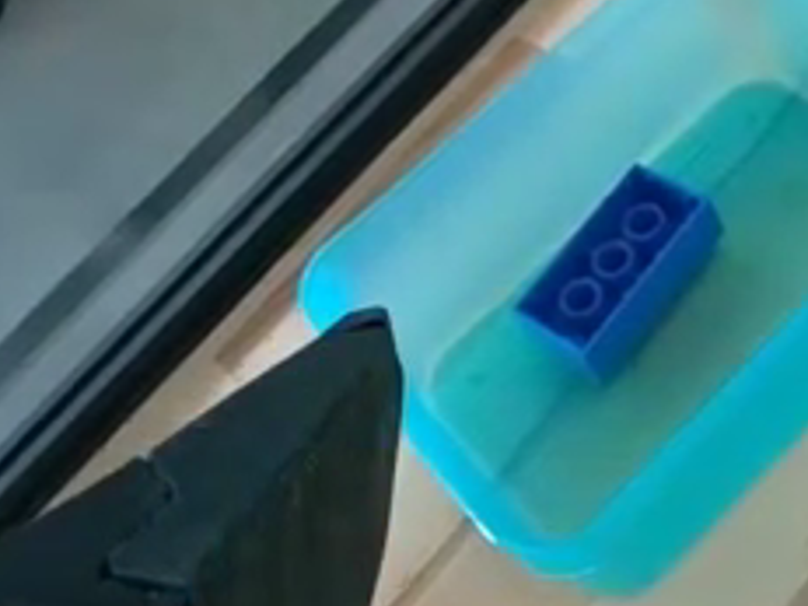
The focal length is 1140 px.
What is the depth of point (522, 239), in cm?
38.0
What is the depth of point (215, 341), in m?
0.422
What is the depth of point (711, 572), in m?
0.310
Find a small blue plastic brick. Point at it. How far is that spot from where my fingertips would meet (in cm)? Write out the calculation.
Where the fingertips would meet: at (636, 363), depth ≈ 11.0 cm
Small blue plastic brick: at (610, 288), depth ≈ 35.2 cm
Forward = object depth − fingertip depth = 35.2 − 11.0 = 24.2 cm
Right of the fingertips ≈ 1.4 cm
Down from the fingertips ≈ 1.9 cm
Distance = √(forward² + right² + down²) = √(24.2² + 1.4² + 1.9²) = 24.3 cm
